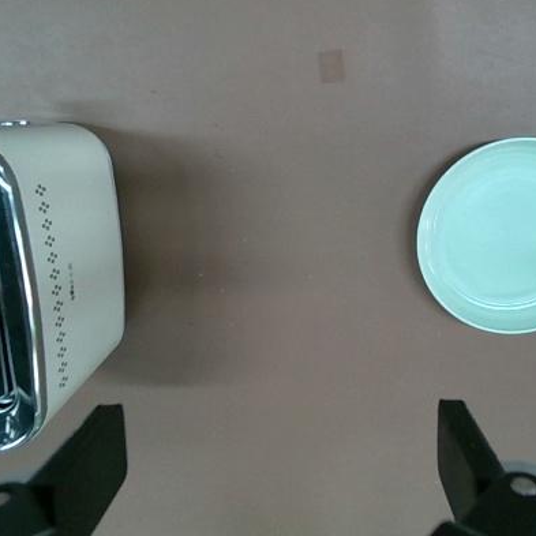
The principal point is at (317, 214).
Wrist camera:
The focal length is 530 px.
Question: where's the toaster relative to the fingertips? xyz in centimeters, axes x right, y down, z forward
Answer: (-20.8, -6.6, 19.7)

